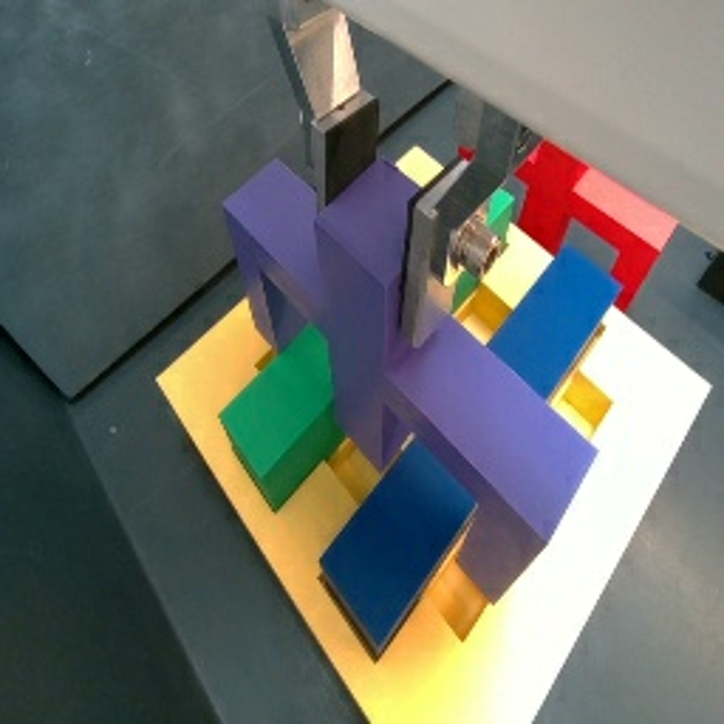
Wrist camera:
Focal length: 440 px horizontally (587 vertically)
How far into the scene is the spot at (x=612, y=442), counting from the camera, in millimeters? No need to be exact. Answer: Around 239 millimetres.
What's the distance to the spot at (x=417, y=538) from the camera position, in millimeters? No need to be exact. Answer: It's about 191 millimetres away.
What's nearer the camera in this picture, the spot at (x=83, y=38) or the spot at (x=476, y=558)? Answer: The spot at (x=476, y=558) is closer.
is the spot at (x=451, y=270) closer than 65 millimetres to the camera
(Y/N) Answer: N.
